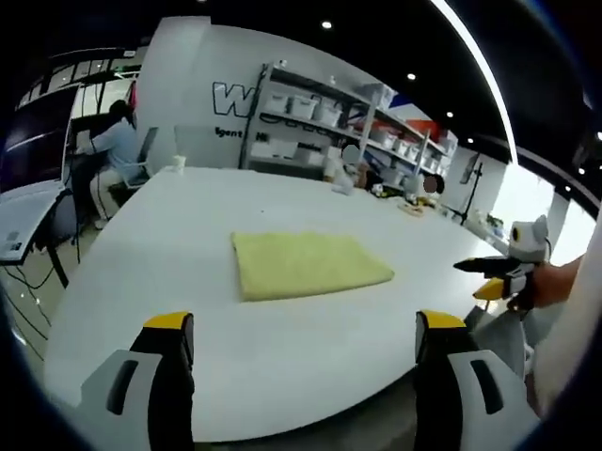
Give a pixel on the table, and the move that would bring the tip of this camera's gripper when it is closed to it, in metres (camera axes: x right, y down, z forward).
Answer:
(141, 263), offset (-0.313, 0.024, 0.161)

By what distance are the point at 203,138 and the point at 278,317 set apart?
1344 mm

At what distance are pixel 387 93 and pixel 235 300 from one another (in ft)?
10.973

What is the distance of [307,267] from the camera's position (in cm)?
42.8

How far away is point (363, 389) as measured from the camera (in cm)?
19.3

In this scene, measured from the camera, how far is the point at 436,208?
5.933ft

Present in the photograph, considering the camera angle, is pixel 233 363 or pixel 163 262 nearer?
pixel 233 363

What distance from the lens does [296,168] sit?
2.884 m

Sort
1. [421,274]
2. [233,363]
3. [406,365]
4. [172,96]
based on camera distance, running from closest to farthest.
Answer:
[233,363] → [406,365] → [421,274] → [172,96]

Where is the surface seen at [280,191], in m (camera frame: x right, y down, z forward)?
(-0.112, -0.159, 0.916)

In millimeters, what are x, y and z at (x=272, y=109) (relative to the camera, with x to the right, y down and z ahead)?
(-369, -1313, 1972)

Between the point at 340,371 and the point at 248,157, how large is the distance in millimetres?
2208

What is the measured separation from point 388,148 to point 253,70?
2.340m

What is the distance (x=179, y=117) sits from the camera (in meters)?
1.895

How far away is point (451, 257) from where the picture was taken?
69.4 cm

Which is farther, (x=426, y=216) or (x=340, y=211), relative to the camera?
(x=426, y=216)

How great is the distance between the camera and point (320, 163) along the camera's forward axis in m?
2.591

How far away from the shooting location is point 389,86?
2.923 m
